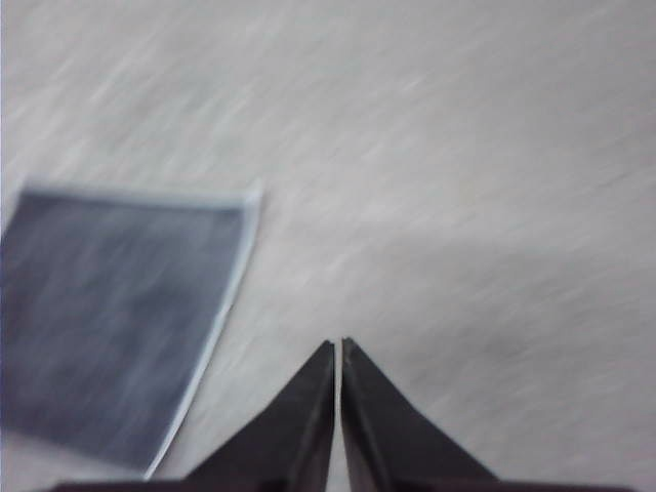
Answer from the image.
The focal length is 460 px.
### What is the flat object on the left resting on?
A grey, mottled surface.

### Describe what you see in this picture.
A blurry view of a mottled grey surface with a flat, dark, light-edged four-sided object at the left and the dark tips of a gripper at the bottom.

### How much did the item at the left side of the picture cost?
The photo doesn't show its price, so I can't tell.

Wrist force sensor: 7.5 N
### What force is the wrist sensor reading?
The wrist force sensor reads 7.5 N.

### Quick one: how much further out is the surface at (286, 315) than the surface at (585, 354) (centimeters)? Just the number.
5.0

